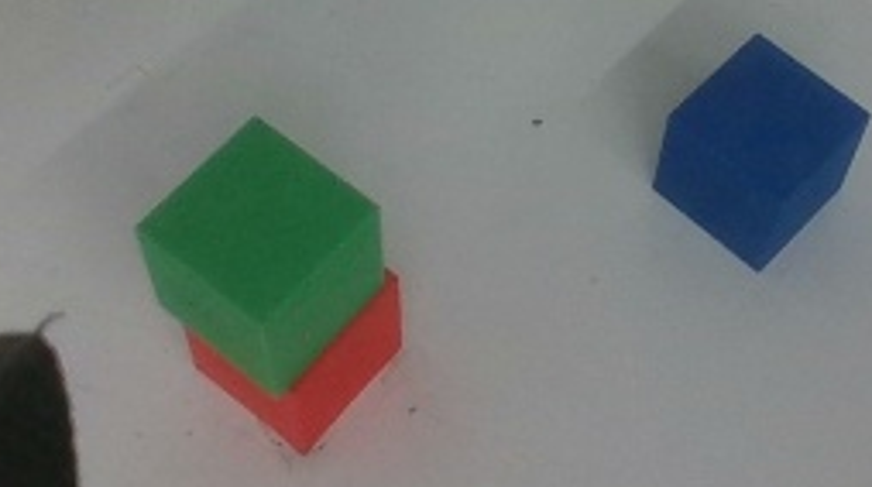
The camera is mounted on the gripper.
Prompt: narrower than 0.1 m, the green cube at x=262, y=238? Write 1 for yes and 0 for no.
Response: 1

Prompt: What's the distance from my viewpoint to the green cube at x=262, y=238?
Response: 0.441 m

